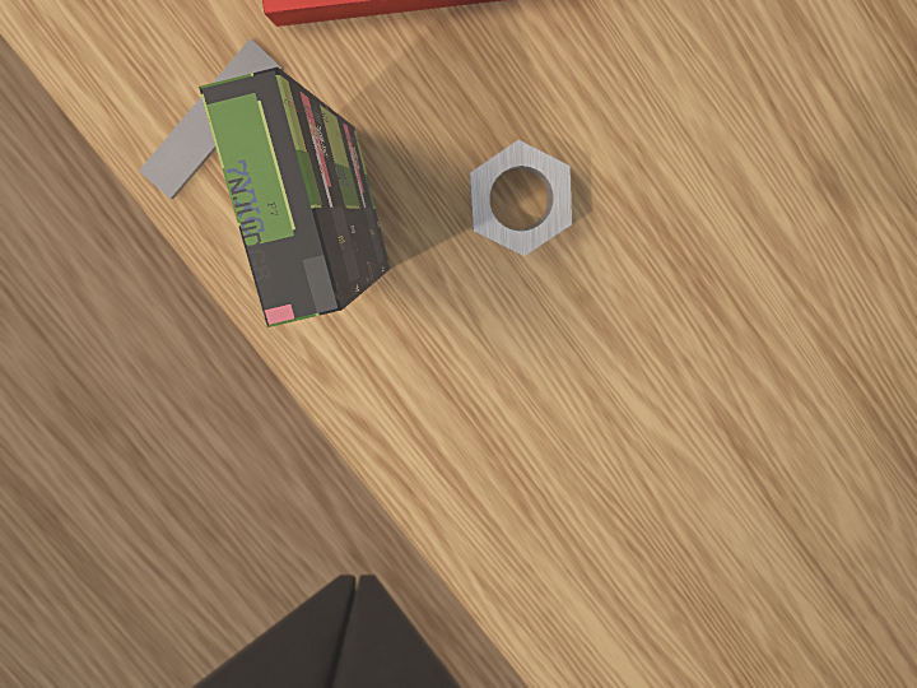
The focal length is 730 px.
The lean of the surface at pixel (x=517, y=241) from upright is 90 degrees.
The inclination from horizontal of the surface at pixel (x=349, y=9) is 89 degrees.
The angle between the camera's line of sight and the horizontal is 80 degrees.
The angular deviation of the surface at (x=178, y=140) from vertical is 90 degrees.
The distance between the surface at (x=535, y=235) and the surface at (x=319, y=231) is 127 mm.
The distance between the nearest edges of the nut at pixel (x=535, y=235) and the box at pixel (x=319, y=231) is 37 mm.
